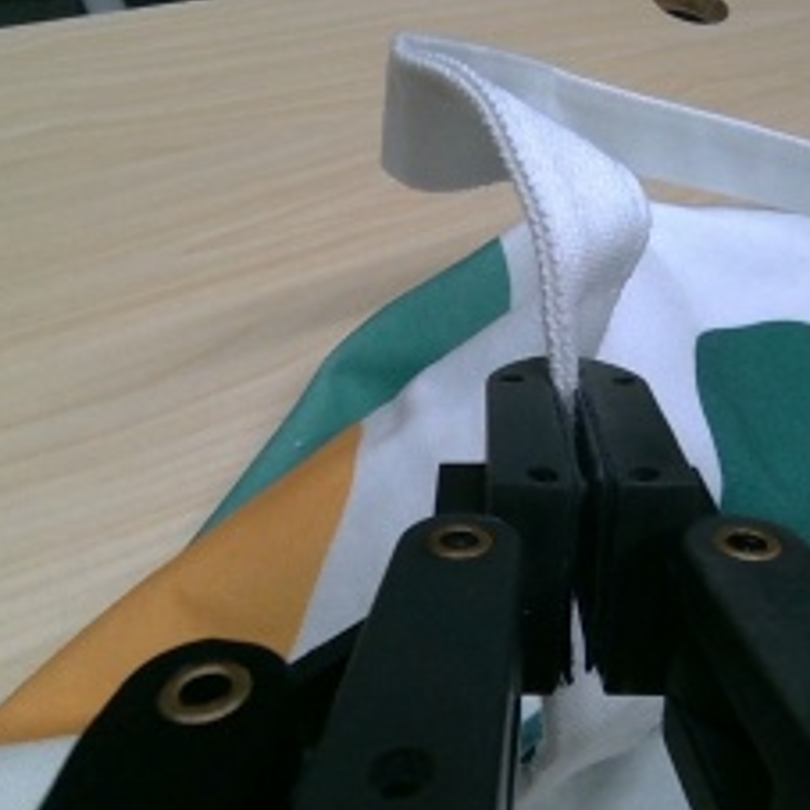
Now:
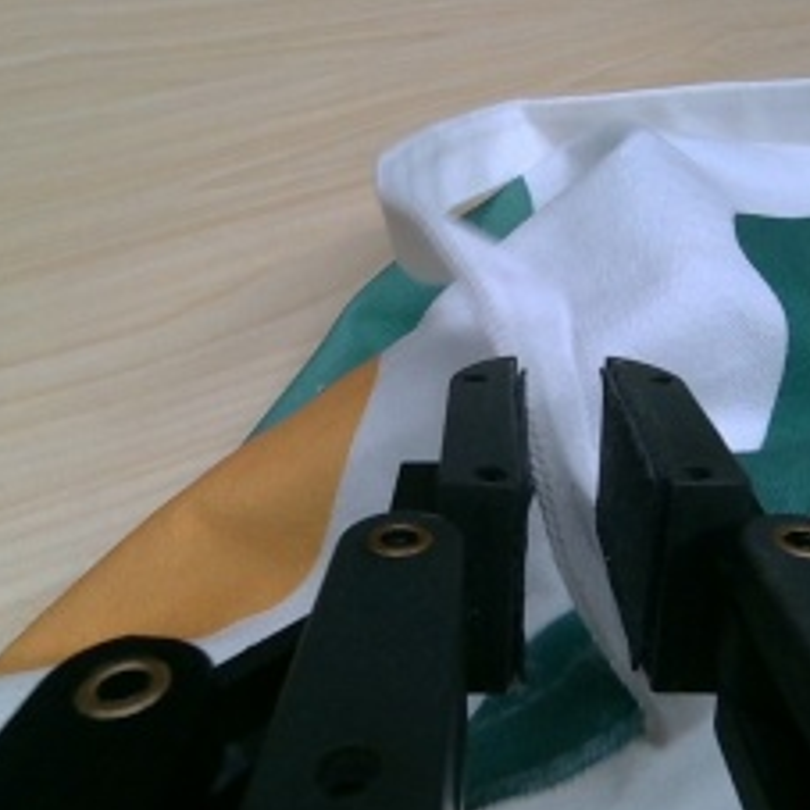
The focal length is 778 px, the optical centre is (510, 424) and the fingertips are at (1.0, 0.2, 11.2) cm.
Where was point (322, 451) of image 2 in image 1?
[321, 498]
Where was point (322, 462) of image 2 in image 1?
[320, 509]
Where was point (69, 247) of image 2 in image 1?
[61, 312]
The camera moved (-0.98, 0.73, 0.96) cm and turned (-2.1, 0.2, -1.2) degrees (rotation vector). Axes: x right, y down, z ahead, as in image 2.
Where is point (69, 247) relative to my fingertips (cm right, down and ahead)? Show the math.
Match in image 1: (61, 312)
Lens distortion: small
With the camera's turn undone = (61, 312) rotated by (2.1, -0.2, 1.2) degrees = (57, 273)
Parallax in y = 273 - 247 = 26 px
Pixels from centre = 273 - 424 = -151 px
Depth = (focal length * move down - pixels from centre * move ahead) / parallax = (778 * 0.73 - (-151) * 0.96) / 26 = (567.94 - (-144.96)) / 26 = 712.9 / 26 = 27.4 cm
Right of the camera ≈ -15.7 cm
Down from the camera ≈ -6.3 cm
Offset = (right, down, depth) - fingertips = (-15.7, -6.3, 27.4) - (1.0, 0.2, 11.2) = (-16.7, -6.5, 16.2) cm
Would closing now pinch that exact spot? no
